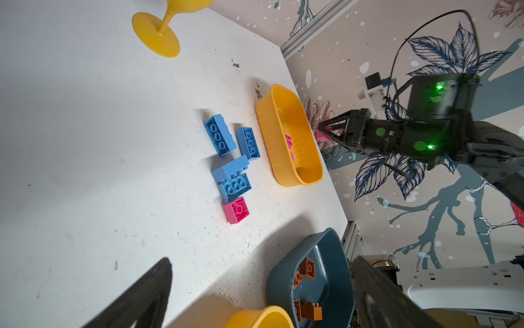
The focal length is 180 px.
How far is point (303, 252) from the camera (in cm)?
34.2
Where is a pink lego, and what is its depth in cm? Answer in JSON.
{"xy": [235, 210], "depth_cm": 28.9}
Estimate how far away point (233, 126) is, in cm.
38.8
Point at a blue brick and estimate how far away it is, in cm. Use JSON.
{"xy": [221, 137], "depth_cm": 32.0}
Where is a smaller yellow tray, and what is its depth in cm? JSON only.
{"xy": [306, 173], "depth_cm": 52.7}
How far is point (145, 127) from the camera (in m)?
0.254
